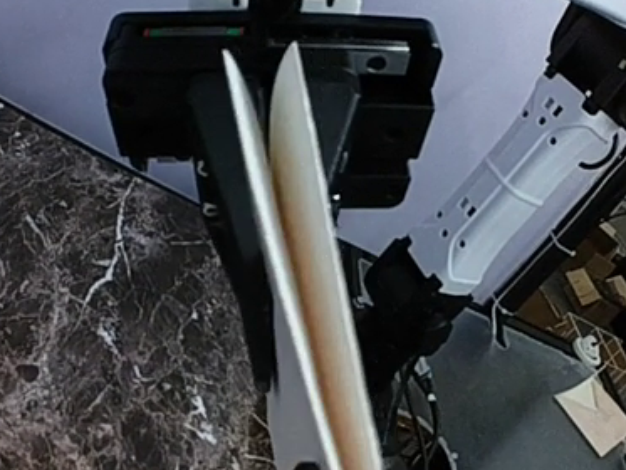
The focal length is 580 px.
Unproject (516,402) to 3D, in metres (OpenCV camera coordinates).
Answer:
(0.251, 0.213, 0.674)

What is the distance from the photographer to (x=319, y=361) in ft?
0.324

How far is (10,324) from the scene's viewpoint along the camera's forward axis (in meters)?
0.388

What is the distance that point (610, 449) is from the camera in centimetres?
69.6

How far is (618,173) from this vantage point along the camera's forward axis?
0.672 metres

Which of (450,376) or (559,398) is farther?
(559,398)

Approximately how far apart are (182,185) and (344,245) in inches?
8.70

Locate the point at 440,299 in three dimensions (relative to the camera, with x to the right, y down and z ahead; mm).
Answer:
(105, 54, 468)

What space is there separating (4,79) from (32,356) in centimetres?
41.3

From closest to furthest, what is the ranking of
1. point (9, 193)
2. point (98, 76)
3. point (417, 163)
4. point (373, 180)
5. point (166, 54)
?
1. point (166, 54)
2. point (373, 180)
3. point (9, 193)
4. point (98, 76)
5. point (417, 163)

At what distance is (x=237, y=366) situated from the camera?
1.618 ft

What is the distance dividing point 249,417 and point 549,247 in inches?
19.02

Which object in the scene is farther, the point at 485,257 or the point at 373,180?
the point at 485,257

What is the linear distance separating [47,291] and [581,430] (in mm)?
669

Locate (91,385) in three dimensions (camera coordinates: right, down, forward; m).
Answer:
(-0.163, 0.113, 0.396)

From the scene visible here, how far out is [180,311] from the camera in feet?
1.649

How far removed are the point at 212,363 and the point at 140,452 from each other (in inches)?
4.65

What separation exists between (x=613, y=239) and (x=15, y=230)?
3.844m

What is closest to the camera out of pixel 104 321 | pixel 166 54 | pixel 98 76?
pixel 166 54

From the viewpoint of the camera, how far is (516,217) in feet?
1.432

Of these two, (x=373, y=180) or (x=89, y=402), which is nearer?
(x=373, y=180)

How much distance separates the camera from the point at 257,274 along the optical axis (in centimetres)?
13.4

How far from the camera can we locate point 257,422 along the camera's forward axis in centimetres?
45.7
